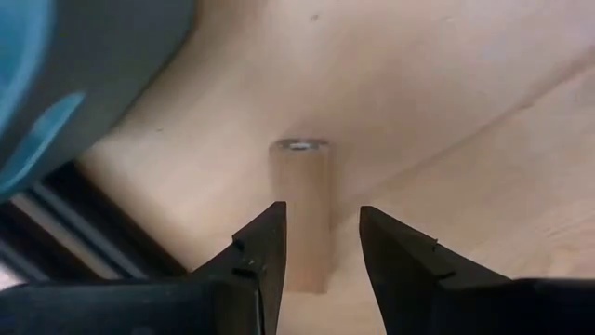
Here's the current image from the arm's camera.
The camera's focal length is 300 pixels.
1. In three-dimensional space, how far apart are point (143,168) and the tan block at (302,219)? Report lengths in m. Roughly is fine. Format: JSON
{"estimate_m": 0.08}
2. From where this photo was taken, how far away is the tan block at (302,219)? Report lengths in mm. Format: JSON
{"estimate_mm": 136}
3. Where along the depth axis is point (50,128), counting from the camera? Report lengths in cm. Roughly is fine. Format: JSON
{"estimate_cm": 9}
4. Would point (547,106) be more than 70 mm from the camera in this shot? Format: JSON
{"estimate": true}
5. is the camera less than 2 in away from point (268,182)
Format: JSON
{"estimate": false}
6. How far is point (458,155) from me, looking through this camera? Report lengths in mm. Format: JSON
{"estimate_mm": 124}
